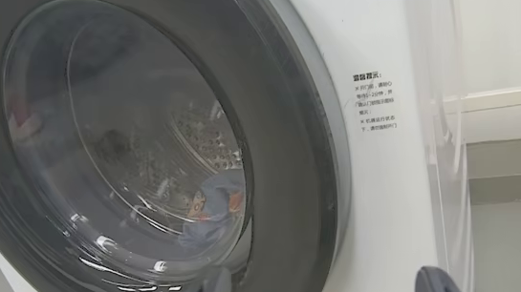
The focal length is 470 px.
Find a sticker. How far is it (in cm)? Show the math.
Location: (373, 89)
Edges: (373, 71), (378, 132)
Size in pixels = √((378 − 373)² + (132 − 71)²) = 61 px
Actual size ≈ 4.5 cm
Depth = focal length × actual size ÷ size in pixels = 470 × 4.5 ÷ 61 = 34.7 cm
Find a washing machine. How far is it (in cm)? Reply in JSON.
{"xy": [161, 30], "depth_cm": 36.6}
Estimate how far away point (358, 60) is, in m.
0.34
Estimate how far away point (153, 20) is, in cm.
36.3
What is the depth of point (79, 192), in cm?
53.6
